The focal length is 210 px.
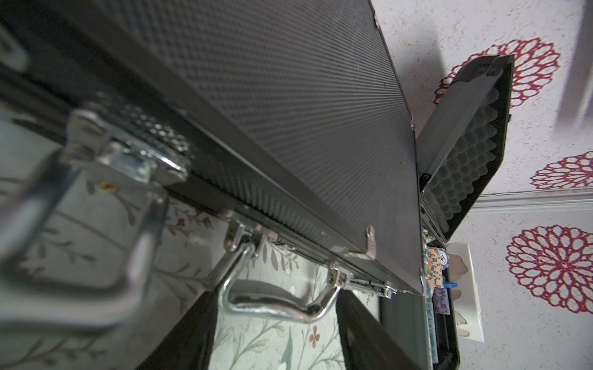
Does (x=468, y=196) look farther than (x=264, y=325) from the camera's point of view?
Yes

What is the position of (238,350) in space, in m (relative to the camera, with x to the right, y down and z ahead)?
(-0.022, 0.078, 0.104)

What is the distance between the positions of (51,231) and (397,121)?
0.801 feet

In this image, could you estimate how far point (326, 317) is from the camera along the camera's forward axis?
0.166 meters

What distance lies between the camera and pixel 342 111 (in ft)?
0.332

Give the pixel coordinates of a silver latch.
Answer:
(128, 156)

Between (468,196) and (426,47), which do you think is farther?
(468,196)

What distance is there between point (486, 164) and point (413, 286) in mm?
431

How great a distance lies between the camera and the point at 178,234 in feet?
0.294

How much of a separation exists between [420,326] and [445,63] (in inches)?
15.84

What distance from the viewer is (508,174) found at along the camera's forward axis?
585 mm

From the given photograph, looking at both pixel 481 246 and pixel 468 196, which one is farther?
pixel 481 246

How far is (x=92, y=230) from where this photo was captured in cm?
7.0

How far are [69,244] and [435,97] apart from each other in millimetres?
567

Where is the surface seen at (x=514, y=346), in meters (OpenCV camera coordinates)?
(0.612, 0.402, 0.547)

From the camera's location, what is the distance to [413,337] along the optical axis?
0.231 metres

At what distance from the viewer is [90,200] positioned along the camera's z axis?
0.070m

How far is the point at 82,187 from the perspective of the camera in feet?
0.227
